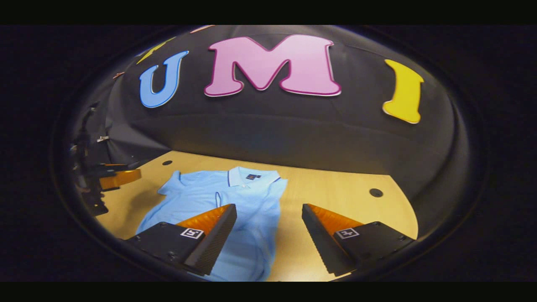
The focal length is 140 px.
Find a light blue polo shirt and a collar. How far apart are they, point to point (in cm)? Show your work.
Light blue polo shirt: at (241, 258), depth ≈ 18.7 cm
Collar: at (269, 175), depth ≈ 44.2 cm
Offset in the image plane ≈ 16.0 cm
Depth offset = 44.2 - 18.7 = 25.5 cm
Straight-line distance = √(offset in the image plane² + depth offset²) = √(16.0² + 25.5²) = 30.1 cm
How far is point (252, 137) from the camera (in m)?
0.457
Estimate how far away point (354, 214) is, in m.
0.263
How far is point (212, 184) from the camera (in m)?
0.417
